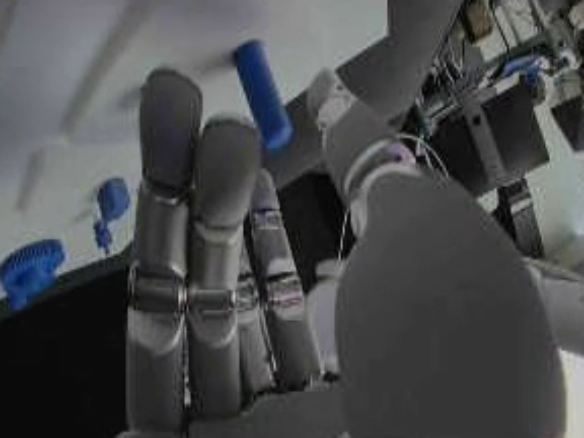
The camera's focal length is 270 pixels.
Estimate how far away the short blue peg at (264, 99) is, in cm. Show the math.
Real size ≈ 4.7 cm
Edges: (244, 42), (280, 146)
Size in the image = √((280 - 244)² + (146 - 42)²) = 110 px
Distance = focal length × real size / size in the image = 270 × 4.7 / 110 = 11.5 cm
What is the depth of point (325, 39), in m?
0.167
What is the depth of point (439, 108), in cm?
106.8
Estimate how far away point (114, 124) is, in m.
0.111
